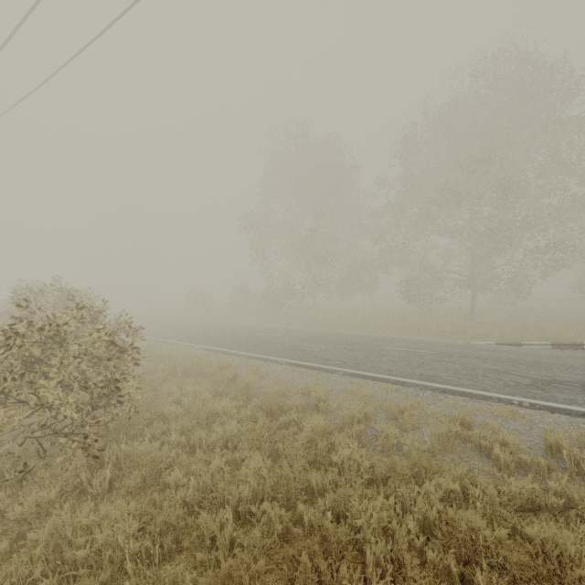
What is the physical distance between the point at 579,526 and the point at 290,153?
27.0 metres

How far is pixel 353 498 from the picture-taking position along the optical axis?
12.5ft

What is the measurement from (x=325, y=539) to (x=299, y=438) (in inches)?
62.3

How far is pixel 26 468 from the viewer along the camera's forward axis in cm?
460

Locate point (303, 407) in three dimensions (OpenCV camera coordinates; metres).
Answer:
(0.26, 2.84, 7.25)

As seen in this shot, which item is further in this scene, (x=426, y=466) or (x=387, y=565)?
(x=426, y=466)

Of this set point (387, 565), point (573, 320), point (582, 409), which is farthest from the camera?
point (573, 320)

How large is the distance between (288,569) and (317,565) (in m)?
0.36

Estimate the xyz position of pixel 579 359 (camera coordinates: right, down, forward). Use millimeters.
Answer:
(10212, 2387, 10391)

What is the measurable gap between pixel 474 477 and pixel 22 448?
24.8 ft

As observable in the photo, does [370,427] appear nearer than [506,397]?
Yes

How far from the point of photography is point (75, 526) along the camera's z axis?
3.52m

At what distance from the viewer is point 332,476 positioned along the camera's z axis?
4668mm

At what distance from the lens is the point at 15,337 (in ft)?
14.3

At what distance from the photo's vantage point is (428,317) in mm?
23734

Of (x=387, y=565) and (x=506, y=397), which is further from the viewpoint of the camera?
(x=506, y=397)

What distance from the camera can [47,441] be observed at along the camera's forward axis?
5.99 m

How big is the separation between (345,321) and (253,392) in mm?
14248

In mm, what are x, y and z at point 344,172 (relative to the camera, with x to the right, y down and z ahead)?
(4660, -10845, 26391)

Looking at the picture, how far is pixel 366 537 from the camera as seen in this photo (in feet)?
11.6

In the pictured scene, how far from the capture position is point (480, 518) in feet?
10.8

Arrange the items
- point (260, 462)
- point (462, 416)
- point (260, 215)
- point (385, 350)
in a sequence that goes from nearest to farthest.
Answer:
point (260, 462), point (462, 416), point (385, 350), point (260, 215)

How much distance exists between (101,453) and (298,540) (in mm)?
3921
